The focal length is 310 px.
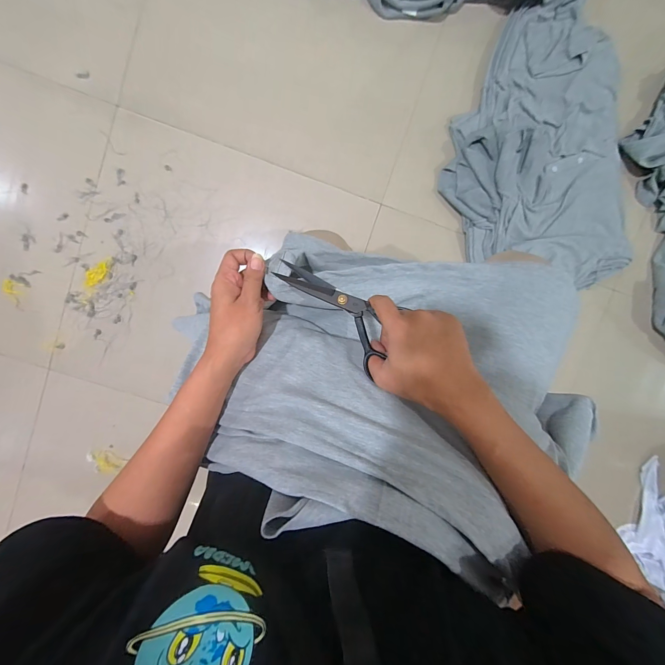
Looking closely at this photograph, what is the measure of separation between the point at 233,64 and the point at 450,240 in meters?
0.605

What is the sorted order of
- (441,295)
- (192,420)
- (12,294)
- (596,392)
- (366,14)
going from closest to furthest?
(192,420) → (441,295) → (366,14) → (12,294) → (596,392)

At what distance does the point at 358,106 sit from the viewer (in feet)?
2.184

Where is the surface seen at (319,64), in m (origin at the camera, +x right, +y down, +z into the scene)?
(-0.028, -0.578, 0.652)

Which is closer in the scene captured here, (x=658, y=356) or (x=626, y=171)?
(x=626, y=171)

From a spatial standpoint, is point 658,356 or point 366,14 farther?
point 658,356

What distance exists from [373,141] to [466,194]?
0.773 ft

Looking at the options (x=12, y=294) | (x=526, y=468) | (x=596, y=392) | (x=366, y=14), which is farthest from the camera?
(x=596, y=392)

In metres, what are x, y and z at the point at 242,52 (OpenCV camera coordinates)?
(-0.191, -0.595, 0.643)

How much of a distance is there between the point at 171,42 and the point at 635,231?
110.9 centimetres

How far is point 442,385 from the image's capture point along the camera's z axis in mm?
308

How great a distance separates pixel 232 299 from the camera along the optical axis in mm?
363

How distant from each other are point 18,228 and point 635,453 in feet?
5.139

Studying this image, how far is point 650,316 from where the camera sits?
73.6 cm

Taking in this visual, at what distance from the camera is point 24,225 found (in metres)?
0.668

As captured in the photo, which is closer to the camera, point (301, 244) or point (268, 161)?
point (301, 244)

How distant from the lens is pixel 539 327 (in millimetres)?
424

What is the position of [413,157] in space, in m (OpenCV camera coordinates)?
(0.178, -0.387, 0.673)

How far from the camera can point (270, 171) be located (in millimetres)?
676

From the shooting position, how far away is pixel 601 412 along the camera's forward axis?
0.834 metres

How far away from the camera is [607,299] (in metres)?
0.730

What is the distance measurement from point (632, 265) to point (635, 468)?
0.525 meters

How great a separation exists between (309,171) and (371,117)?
17.6 centimetres
